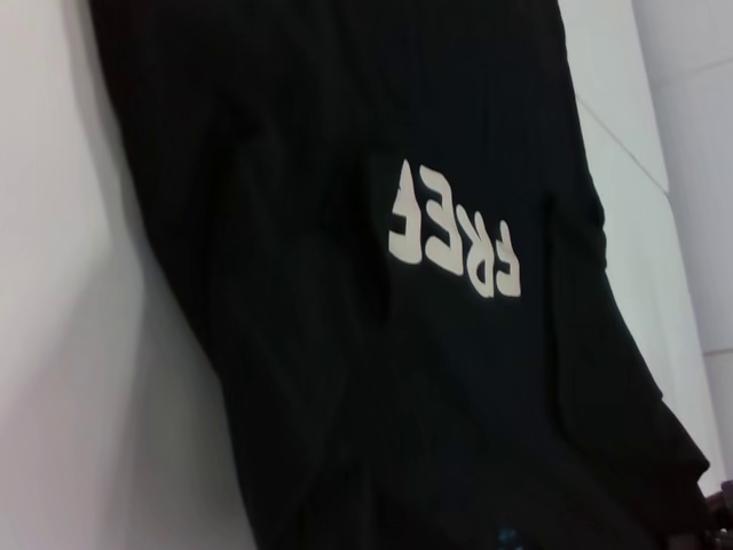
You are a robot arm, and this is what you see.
the point at (x=344, y=54) distance from viewpoint: 29.9 cm.
spatial distance the point at (x=241, y=532) to the shirt at (x=286, y=229): 9.2 cm.
nearer the camera, the shirt at (x=286, y=229) or the point at (x=28, y=426): The point at (x=28, y=426).
farther of the point at (x=241, y=532) and the point at (x=352, y=289): The point at (x=352, y=289).
the point at (x=562, y=34) or the point at (x=214, y=312) in front: The point at (x=214, y=312).
the point at (x=205, y=46) distance to camera: 21.5 cm.
